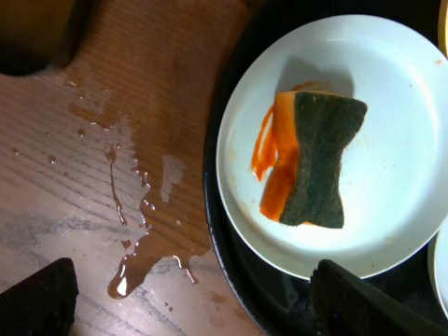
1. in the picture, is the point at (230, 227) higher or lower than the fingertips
Higher
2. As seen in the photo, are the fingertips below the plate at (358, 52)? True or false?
True
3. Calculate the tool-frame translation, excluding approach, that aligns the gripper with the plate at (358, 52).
11.7cm right / 5.2cm up
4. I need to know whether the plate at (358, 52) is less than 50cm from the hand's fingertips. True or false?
True
